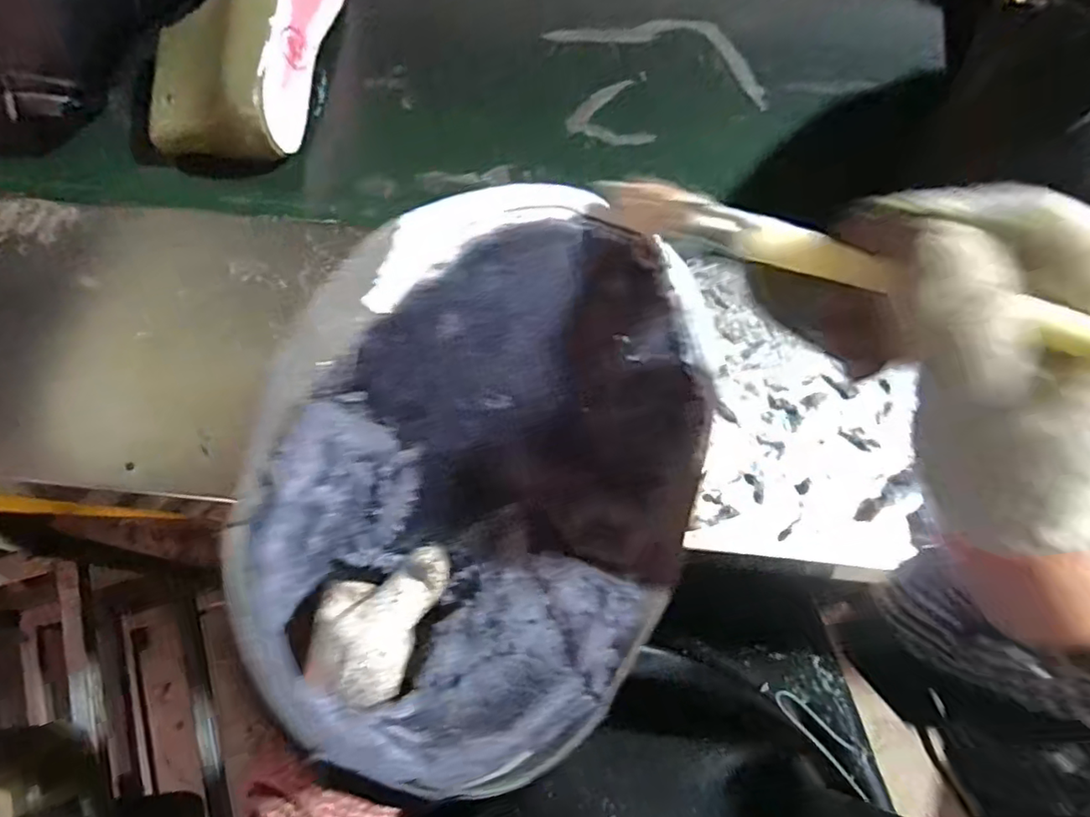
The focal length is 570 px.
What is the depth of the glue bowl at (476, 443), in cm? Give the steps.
Edges: (469, 190), (469, 800)
Physical size ≈ 26.8 cm
Size in pixels = 800 - 190 = 610 px
Depth = focal length · physical size / size in pixels = 570 · 26.8 / 610 = 25.0 cm
